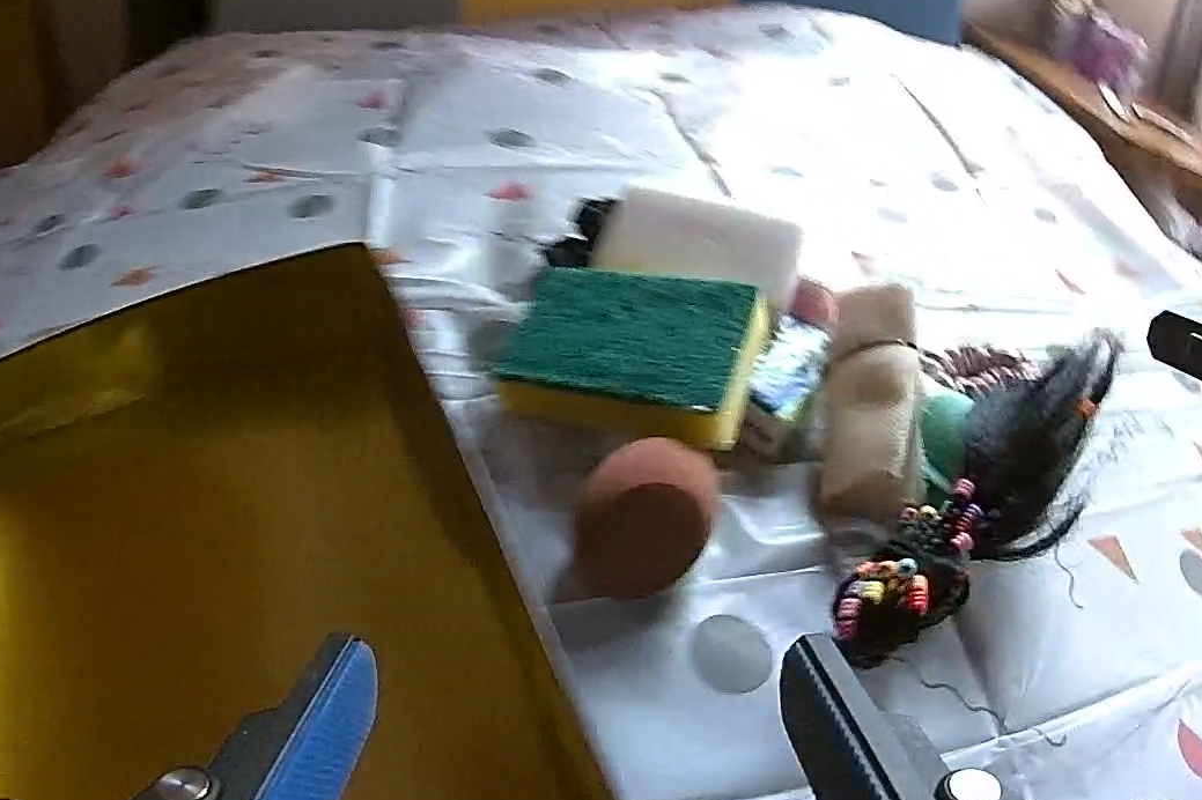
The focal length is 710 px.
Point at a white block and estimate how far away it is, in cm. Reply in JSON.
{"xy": [698, 231], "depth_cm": 33.4}
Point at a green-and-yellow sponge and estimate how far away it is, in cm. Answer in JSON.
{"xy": [639, 353], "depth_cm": 28.1}
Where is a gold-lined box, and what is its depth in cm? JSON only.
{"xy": [186, 569], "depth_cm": 25.2}
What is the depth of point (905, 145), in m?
0.552
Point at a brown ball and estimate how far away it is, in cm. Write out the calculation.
Position in the image: (646, 517)
Opposite edges: (644, 598), (648, 438)
Apparent size = sqrt((648 - 644)^2 + (598 - 438)^2) = 160 px
Actual size: about 5.6 cm
Depth = focal length * actual size / apparent size = 710 * 5.6 / 160 = 24.8 cm
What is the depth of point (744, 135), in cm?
55.7
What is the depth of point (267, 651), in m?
0.233
